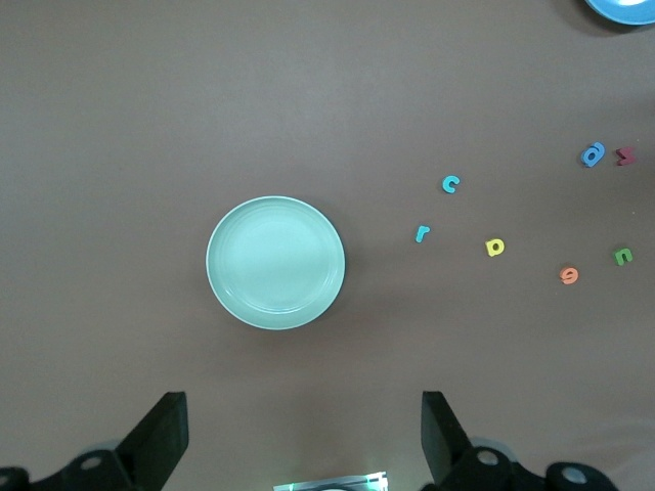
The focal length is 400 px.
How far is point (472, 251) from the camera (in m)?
0.60
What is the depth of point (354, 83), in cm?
54.7
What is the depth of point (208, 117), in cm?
54.8
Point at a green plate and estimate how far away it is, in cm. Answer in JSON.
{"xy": [275, 263], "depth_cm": 58.8}
